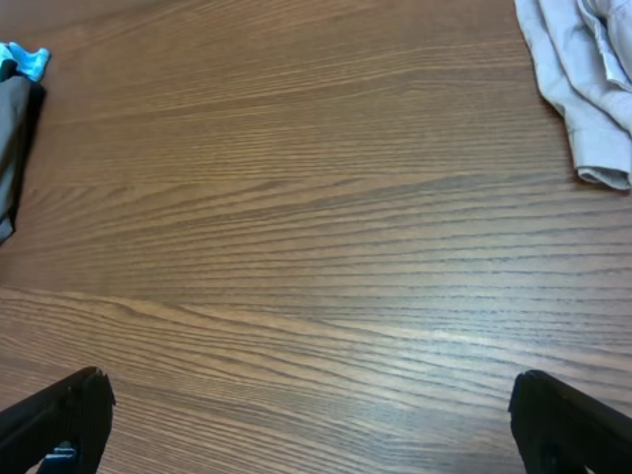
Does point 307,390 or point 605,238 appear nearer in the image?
point 605,238

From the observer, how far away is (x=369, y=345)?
317 millimetres

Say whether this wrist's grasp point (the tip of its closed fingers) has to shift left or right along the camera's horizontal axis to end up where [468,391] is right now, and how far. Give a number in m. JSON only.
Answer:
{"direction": "right", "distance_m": 0.102}

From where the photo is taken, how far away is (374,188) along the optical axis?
0.355 m

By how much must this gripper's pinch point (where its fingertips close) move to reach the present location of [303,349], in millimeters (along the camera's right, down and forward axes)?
(-9, 53, 239)

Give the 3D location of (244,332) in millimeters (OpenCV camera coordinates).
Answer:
(-60, 79, 356)

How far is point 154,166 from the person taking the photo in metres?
0.454

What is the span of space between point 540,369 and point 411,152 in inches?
7.32

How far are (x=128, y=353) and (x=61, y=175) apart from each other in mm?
252

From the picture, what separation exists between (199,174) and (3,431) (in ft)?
1.252

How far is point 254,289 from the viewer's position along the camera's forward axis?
1.198 feet

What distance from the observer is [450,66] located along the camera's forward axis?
0.365 metres

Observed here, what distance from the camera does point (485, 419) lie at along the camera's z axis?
27.7cm

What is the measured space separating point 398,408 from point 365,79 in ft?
0.921

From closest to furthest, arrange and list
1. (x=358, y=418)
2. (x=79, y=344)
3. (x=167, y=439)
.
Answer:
(x=358, y=418) < (x=167, y=439) < (x=79, y=344)

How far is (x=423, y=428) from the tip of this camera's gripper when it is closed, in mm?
227

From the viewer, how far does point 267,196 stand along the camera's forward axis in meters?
0.390

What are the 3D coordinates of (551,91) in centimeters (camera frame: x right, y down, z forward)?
(17.3, -10.7, 31.4)

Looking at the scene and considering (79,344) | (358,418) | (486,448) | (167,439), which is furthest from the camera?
(79,344)

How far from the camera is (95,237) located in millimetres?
452

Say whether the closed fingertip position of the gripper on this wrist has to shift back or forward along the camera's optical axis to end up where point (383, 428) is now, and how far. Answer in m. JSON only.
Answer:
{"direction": "forward", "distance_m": 0.201}

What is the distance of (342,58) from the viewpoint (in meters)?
0.409

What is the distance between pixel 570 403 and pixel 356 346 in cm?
25.1

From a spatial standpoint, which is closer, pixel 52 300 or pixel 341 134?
pixel 341 134

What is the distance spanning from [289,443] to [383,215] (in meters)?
0.188

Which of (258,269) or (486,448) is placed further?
(258,269)

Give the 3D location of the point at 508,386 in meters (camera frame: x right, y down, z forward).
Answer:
(0.125, 0.097, 0.278)
